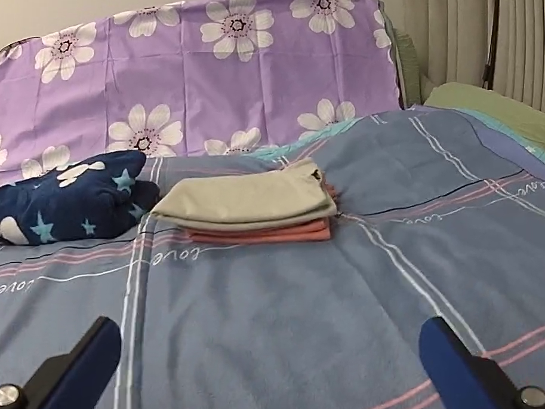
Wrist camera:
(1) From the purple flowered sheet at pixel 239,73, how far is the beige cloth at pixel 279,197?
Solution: 76.0 centimeters or so.
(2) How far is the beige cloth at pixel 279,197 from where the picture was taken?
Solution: Roughly 47.4 centimeters.
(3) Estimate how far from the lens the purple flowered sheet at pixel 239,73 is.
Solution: The camera is 109.7 centimeters from the purple flowered sheet at pixel 239,73.
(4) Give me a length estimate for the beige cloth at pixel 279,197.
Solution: Around 21.8 centimeters long.
